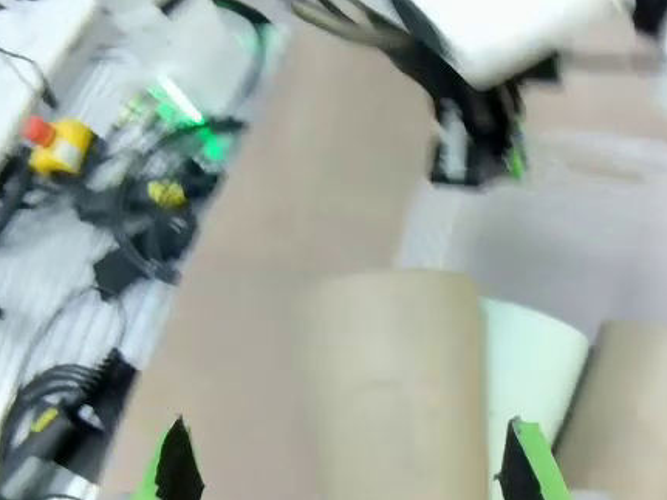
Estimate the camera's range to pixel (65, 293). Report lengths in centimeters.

67.3cm

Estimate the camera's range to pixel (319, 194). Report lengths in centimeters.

44.7cm

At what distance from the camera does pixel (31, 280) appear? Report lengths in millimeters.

707mm

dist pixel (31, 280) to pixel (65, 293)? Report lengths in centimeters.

8.1cm

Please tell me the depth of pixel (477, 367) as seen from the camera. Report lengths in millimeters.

221mm

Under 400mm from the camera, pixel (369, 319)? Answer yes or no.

yes

